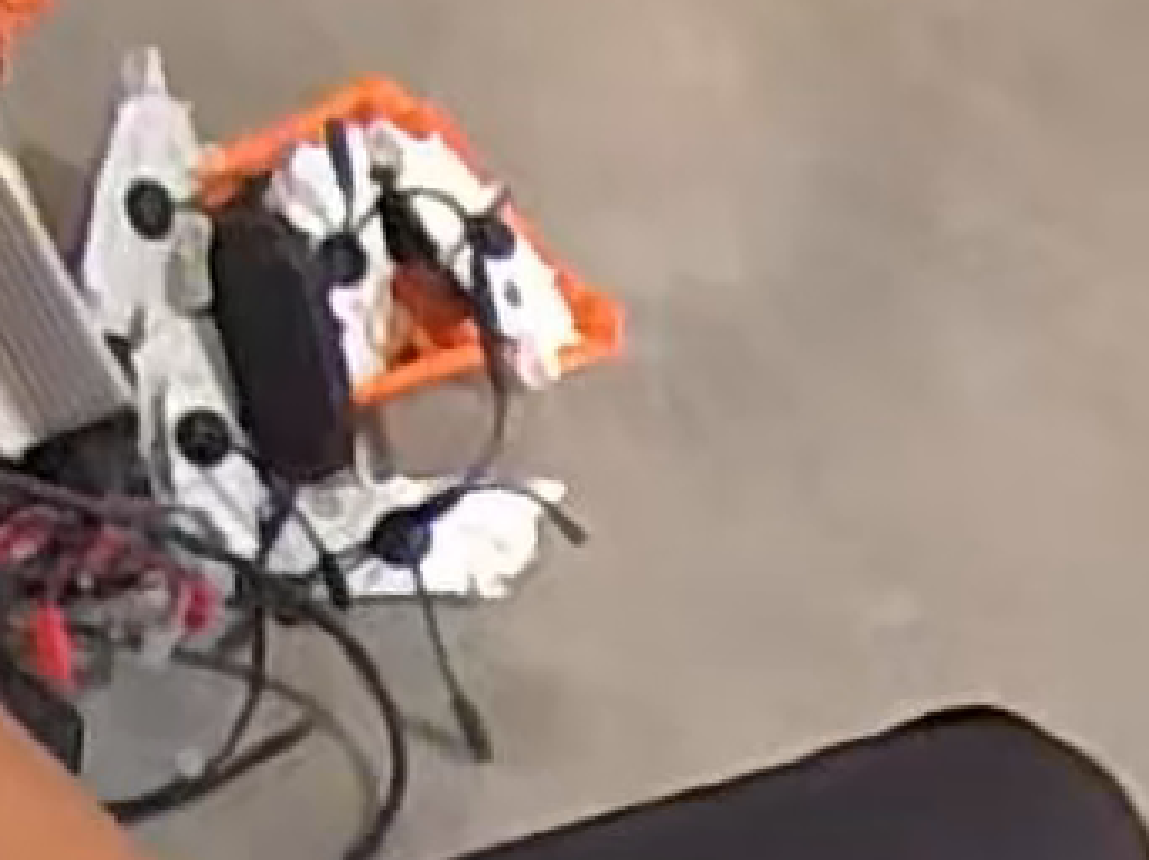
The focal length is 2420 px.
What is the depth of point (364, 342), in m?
1.143
